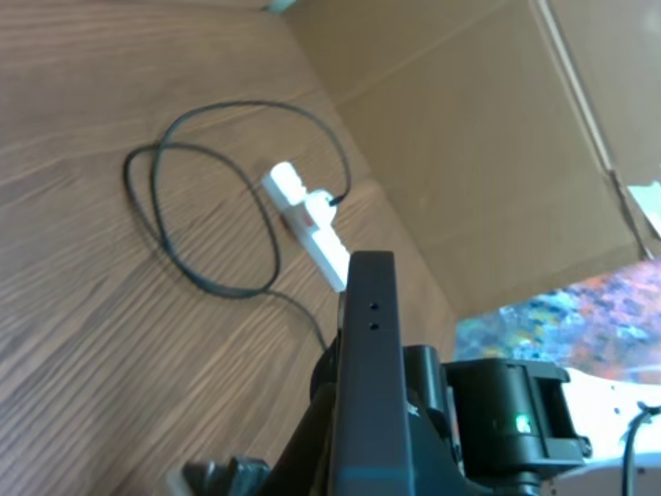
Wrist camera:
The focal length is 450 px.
The estimated depth of the surface at (247, 174) from the camera is 62 centimeters.
In the real scene, the surface at (229, 385) and the surface at (548, 210) are separated by 75 centimeters, point to point.
distance from the surface at (247, 174) to the surface at (462, 283) is roughly 62 centimeters
Given the surface at (87, 441) and the surface at (168, 387), the farther one from the lens is the surface at (168, 387).
The camera sees the surface at (229, 385) at a depth of 46 centimeters.
From where the picture was taken, the surface at (548, 210) is about 90 centimeters away.
The camera is separated from the surface at (462, 283) by 104 centimeters.
The camera is separated from the surface at (218, 422) by 43 centimeters.
